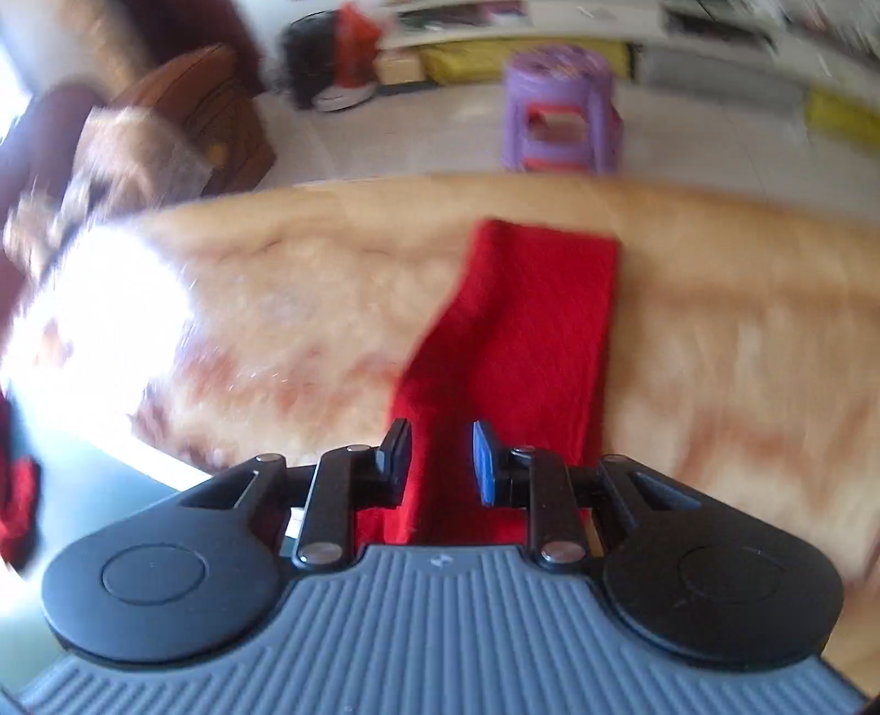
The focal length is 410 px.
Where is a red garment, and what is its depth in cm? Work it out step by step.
Pixel: (515, 353)
Edge pixels: (407, 368), (601, 429)
Apparent span = sqrt((601 - 407)^2 + (429 - 368)^2) = 203 px
True span: about 11.3 cm
Distance from the camera = focal length * true span / apparent span = 410 * 11.3 / 203 = 22.8 cm
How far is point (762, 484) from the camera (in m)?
0.17
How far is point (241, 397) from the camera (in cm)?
27.8
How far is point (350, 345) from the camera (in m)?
0.28
